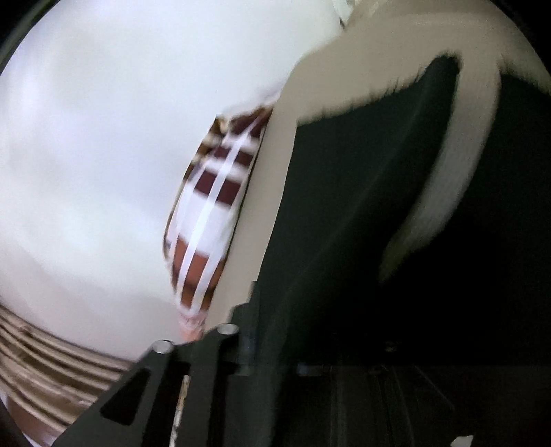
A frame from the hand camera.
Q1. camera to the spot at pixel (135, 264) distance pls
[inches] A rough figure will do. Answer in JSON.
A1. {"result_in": 24}

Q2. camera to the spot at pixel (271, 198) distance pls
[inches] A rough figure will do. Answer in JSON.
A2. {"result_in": 12}

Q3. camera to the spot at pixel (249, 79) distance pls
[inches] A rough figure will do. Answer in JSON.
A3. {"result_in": 16}

